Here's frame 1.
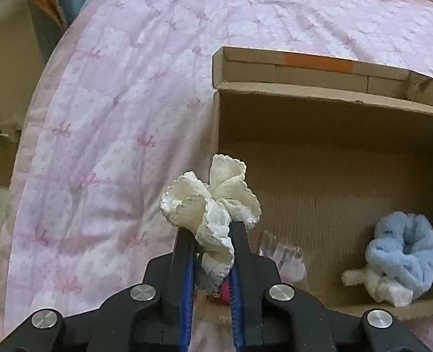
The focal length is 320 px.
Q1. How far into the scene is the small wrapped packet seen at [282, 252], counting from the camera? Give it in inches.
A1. ~12.2 inches

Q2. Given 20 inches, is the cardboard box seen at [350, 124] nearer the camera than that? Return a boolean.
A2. true

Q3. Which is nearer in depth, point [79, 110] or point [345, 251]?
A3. point [345, 251]

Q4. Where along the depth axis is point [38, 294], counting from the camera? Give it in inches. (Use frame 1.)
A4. ~11.5 inches

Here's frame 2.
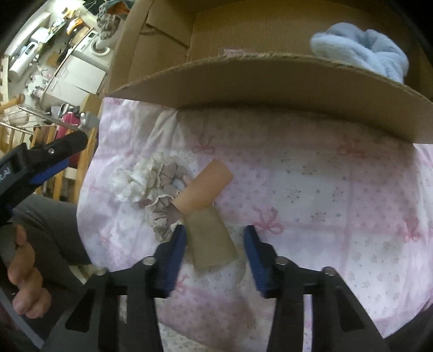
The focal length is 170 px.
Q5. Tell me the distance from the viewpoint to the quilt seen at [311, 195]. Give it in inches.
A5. ~4.2 inches

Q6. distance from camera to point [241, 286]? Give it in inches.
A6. ~4.2 inches

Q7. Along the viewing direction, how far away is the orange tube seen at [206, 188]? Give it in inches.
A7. ~5.0 inches

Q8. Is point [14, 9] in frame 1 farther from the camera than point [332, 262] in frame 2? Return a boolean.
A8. true

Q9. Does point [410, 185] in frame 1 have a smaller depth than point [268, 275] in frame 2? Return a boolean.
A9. false

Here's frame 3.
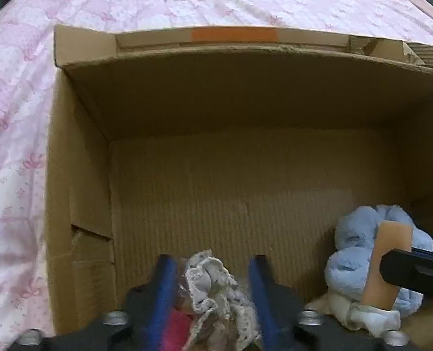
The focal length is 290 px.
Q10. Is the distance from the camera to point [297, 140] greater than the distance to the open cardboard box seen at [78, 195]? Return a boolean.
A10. true

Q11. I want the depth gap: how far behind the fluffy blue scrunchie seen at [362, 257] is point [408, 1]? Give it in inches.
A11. ~20.4 inches

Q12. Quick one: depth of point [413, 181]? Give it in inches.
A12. ~9.2 inches

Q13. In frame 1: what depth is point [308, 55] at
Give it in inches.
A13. ~16.1 inches

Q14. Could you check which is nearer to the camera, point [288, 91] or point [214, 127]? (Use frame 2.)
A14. point [288, 91]

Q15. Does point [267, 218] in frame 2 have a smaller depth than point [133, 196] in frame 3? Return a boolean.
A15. true

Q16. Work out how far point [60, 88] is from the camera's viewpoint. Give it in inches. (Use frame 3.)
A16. ~5.2 inches

